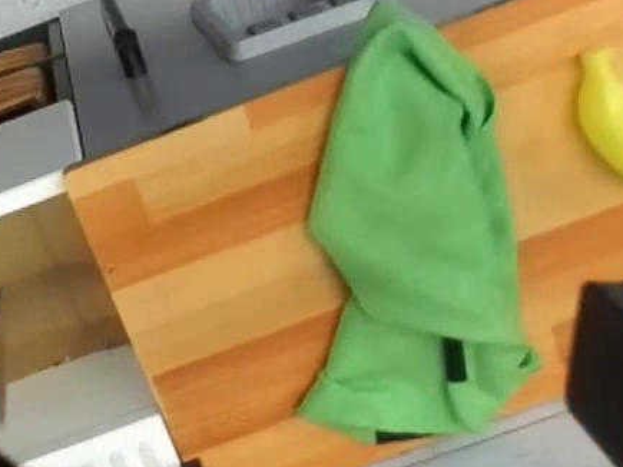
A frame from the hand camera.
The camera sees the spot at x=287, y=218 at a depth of 23 in.
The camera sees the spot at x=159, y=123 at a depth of 23 in.
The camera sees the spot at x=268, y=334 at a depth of 24 in.
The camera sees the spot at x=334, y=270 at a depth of 24 in.
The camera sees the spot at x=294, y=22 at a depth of 27 in.
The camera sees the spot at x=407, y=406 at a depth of 25 in.
